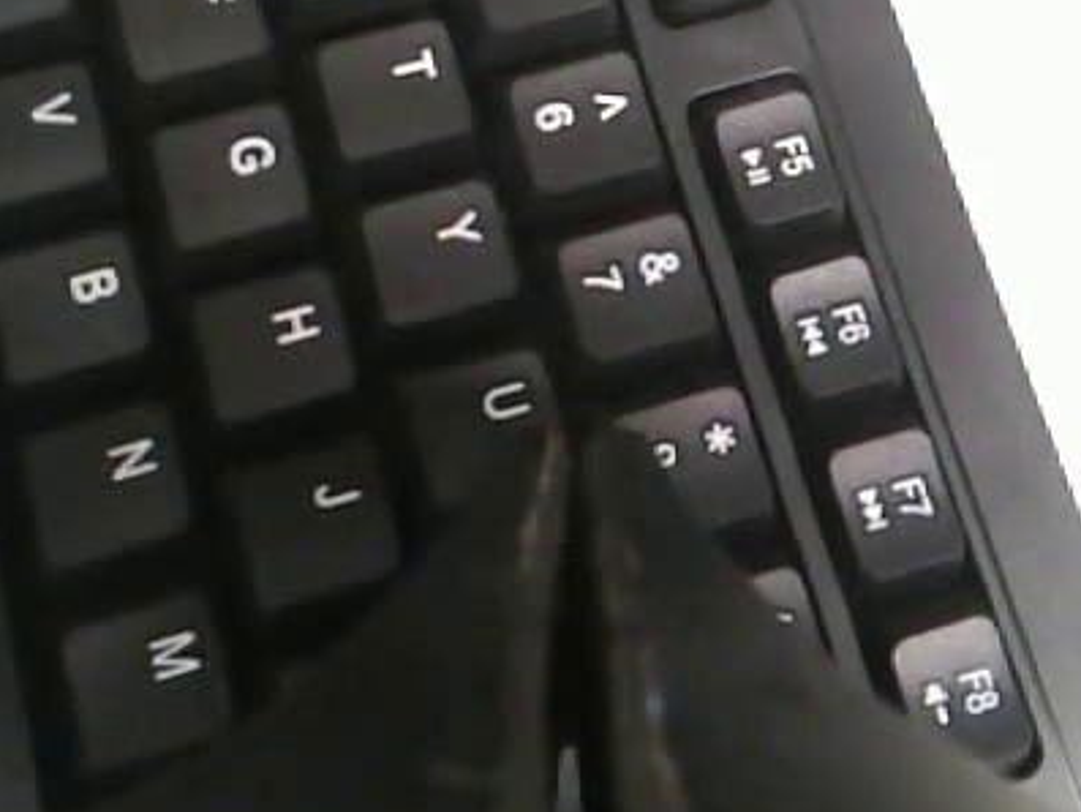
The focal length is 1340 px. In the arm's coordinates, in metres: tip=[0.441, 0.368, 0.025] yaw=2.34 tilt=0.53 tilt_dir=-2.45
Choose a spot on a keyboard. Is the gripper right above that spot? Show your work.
Keyboard: at (281, 66)
Going straight down, the gripper lands at: (560, 586)
Gap right in the image ≈ -0.031 m
Gap up in the image ≈ 0.054 m
Image right, in the arm's axes = (cos(yaw), sin(yaw)) = (cos(2.34), sin(2.34)) = (-0.696, 0.718)
Image up, in the arm's axes = (-sin(yaw), cos(yaw)) = (-0.718, -0.696)
Move = gap right × image right + gap up × image up = -0.031 × (-0.696, 0.718) + 0.054 × (-0.718, -0.696) = (-0.017, -0.060) m
Target = tip + move = (0.441, 0.368) + (-0.017, -0.060) = (0.424, 0.308) m
Distance to move = √((-0.017)² + (-0.060)²) = 0.062 m
Lined up (within 0.02 m)? 0.062 ≥ 0.02, so no
